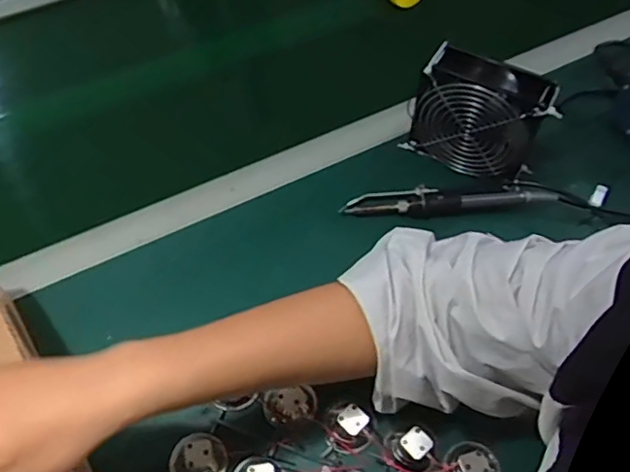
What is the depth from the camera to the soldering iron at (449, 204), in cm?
60.2
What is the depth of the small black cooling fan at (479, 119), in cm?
59.3
